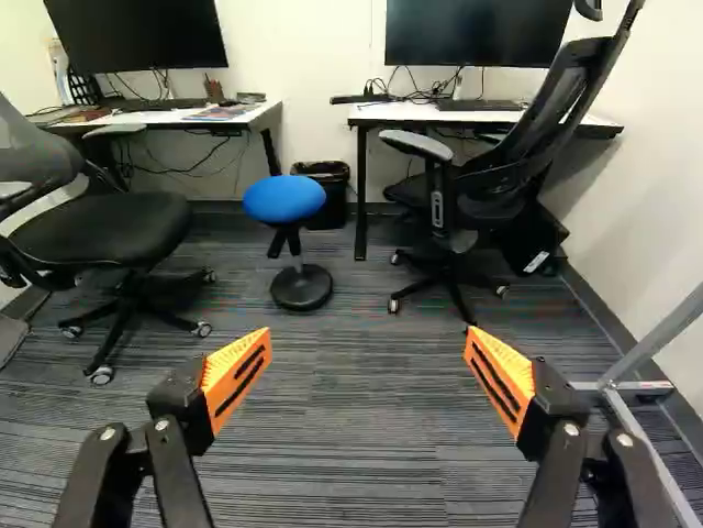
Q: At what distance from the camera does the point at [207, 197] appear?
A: roughly 197.7cm
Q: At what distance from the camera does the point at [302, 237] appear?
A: roughly 179.9cm
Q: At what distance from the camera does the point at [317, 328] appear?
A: roughly 121.2cm
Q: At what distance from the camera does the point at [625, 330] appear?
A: roughly 108.8cm
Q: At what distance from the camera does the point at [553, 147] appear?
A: roughly 77.5cm
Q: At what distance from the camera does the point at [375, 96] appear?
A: roughly 144.5cm
